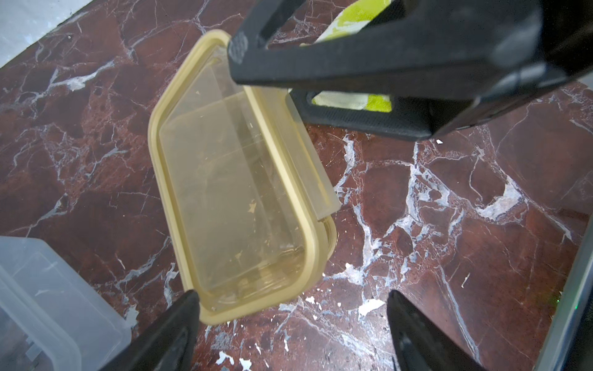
Q: can u tell if the red marble is left or right of gripper
[a] right
[b] left
A: a
Q: I want to know how far the red marble is from the camera.
[a] 5.3 inches
[b] 16.1 inches
[c] 3.1 inches
[d] 9.3 inches
A: d
